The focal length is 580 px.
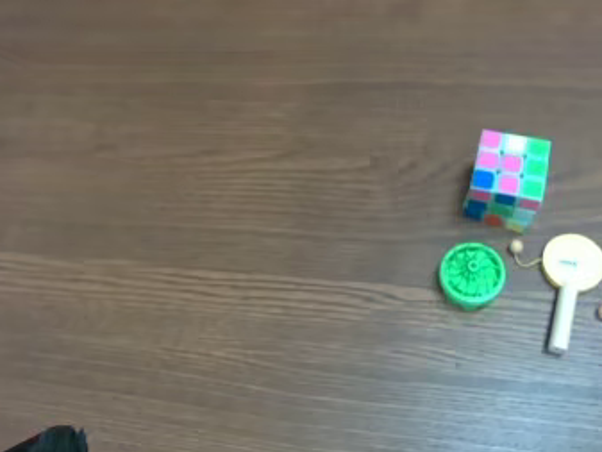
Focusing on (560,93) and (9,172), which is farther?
(9,172)

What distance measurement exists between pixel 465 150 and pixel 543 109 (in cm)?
8.7

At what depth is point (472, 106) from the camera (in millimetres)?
541

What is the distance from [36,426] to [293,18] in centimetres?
45.4

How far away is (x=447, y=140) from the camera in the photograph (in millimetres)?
530

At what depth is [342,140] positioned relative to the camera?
1.807 feet

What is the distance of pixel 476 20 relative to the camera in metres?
0.59

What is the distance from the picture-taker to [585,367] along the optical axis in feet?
1.38

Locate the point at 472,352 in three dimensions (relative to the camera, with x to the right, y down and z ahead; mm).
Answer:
(136, 100, 441)

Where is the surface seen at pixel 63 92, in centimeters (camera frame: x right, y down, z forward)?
(-24.1, -13.7, 63.7)

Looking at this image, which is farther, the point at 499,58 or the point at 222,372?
the point at 499,58

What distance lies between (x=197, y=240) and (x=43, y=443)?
1.463ft

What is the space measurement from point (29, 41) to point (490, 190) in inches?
20.78

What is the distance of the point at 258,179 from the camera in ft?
1.80

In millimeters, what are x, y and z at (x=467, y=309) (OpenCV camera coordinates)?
(135, 68, 457)

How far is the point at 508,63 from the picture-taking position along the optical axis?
55.6 centimetres

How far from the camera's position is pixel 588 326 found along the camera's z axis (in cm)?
43.3

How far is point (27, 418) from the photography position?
0.49 m

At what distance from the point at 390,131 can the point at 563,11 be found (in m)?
0.23

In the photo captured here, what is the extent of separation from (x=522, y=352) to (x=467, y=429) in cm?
7.4

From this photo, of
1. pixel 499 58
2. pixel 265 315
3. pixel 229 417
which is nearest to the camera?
pixel 229 417

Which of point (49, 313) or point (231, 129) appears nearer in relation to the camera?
point (49, 313)

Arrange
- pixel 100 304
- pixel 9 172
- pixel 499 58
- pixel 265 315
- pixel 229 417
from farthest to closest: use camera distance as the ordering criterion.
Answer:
pixel 9 172
pixel 499 58
pixel 100 304
pixel 265 315
pixel 229 417
